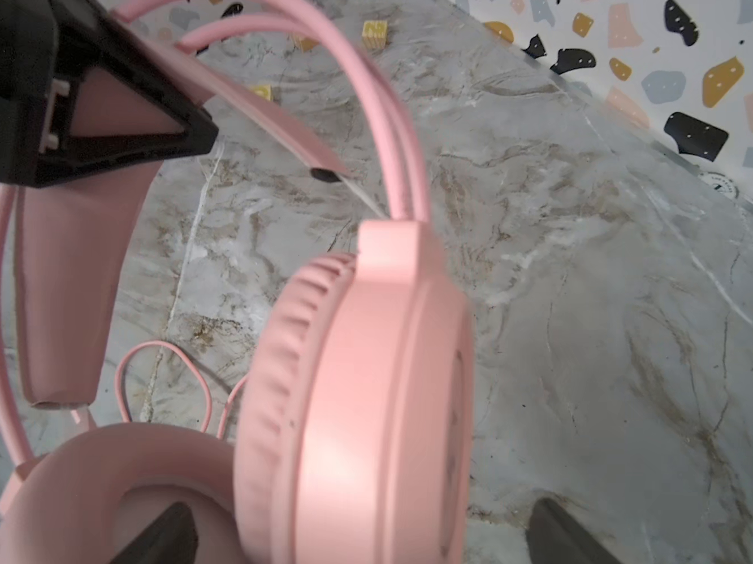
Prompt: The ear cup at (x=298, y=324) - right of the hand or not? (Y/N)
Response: N

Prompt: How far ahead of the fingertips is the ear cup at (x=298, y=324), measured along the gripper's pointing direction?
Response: roughly 18 mm

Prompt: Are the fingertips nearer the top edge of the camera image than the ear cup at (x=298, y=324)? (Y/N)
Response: N

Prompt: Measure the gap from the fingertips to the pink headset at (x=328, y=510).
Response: roughly 21 mm

